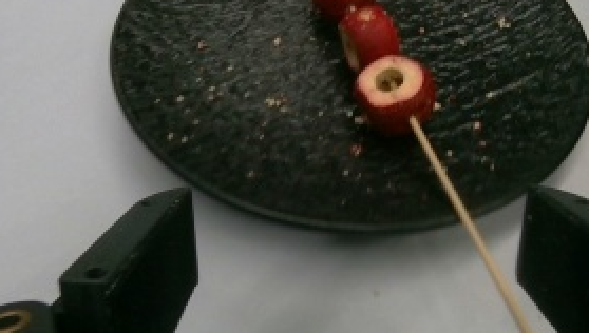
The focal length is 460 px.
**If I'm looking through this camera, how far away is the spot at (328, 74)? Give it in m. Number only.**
0.208

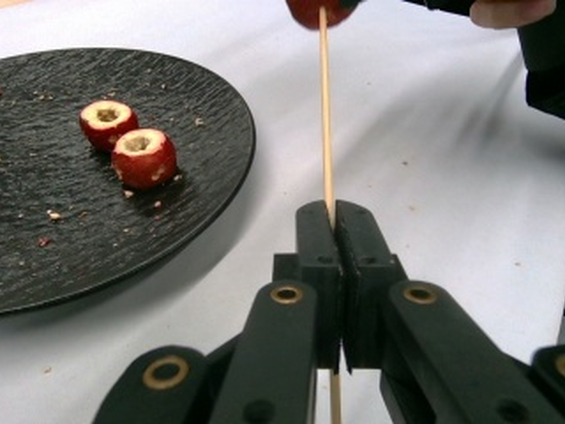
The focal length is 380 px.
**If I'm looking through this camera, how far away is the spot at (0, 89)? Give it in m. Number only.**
0.244

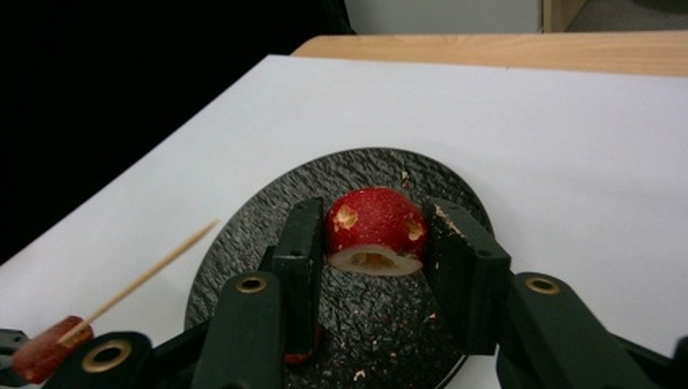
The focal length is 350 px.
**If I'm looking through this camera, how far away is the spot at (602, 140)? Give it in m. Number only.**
0.237

